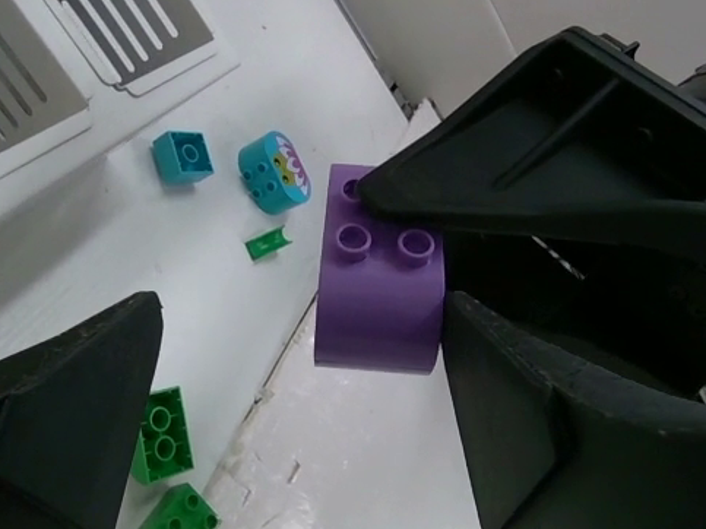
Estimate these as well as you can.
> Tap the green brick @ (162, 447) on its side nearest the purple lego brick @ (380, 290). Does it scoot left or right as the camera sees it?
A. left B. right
A. left
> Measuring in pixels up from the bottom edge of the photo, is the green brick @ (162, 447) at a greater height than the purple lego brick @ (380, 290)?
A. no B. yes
A. no
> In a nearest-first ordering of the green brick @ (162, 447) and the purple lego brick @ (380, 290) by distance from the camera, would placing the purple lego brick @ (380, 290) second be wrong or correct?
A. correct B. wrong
B. wrong
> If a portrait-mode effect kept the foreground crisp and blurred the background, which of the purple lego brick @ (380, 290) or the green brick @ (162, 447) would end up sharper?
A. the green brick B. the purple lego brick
B. the purple lego brick
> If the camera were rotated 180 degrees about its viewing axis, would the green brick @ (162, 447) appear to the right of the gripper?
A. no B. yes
B. yes
